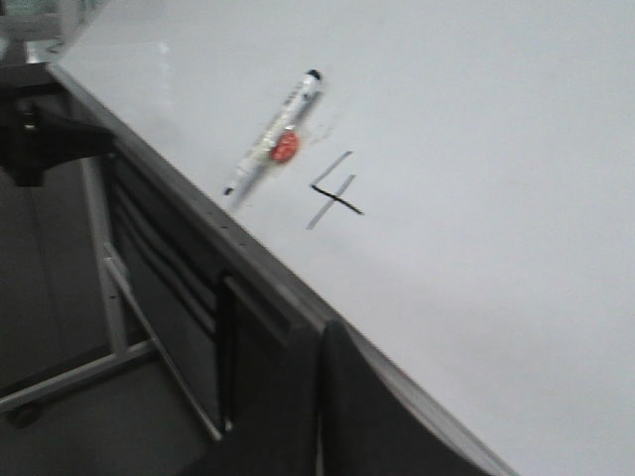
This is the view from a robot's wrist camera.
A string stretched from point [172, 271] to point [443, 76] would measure 43.0cm.
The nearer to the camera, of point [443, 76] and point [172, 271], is point [443, 76].
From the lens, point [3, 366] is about 115.4cm away.
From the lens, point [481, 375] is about 26.2cm away.
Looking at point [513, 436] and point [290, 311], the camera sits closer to point [513, 436].
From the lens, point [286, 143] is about 42.2cm away.
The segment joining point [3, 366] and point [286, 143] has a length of 110.2cm.
